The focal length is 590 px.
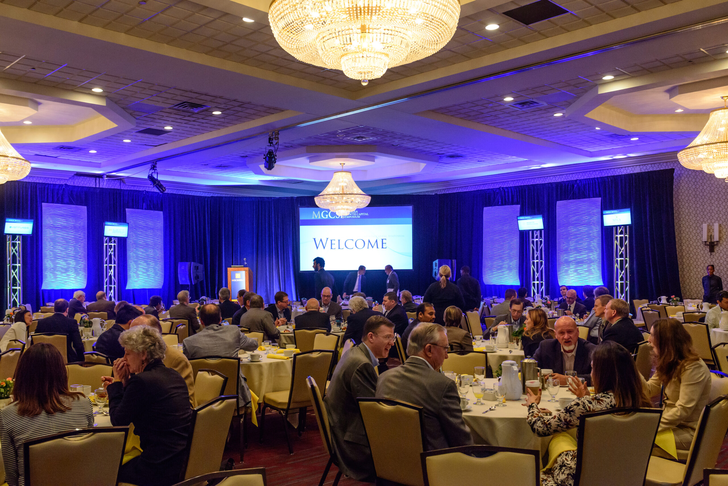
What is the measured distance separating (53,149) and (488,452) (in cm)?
1130

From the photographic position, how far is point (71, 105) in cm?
939

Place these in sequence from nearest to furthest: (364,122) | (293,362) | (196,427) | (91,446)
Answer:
(91,446) → (196,427) → (293,362) → (364,122)

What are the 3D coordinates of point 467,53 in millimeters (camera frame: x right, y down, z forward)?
(1189, -2173, 6766)

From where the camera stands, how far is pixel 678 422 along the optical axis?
11.9 ft

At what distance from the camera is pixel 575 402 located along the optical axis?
308 cm

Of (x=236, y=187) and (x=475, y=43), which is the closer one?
(x=475, y=43)

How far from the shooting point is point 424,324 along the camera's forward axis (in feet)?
11.6

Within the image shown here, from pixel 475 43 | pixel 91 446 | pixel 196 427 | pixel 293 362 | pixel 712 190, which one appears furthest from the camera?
pixel 712 190

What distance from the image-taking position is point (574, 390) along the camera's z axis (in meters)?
3.67

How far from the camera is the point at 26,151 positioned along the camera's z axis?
11664 millimetres

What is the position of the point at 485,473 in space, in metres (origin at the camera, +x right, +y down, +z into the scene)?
(0.49, 0.94, 2.40)

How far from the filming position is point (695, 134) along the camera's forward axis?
1088 cm

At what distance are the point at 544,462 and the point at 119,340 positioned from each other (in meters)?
2.58

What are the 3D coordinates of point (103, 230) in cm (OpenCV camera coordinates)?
(-676, -34, 1527)

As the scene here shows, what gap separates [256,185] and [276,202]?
99cm

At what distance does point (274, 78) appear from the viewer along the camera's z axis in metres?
7.34

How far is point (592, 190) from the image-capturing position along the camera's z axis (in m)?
14.1

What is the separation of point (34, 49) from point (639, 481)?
21.7 feet

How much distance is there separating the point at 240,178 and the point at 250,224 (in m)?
2.34

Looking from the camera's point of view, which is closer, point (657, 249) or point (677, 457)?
point (677, 457)

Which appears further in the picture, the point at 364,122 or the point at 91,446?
the point at 364,122

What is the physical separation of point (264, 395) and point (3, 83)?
5.28 meters
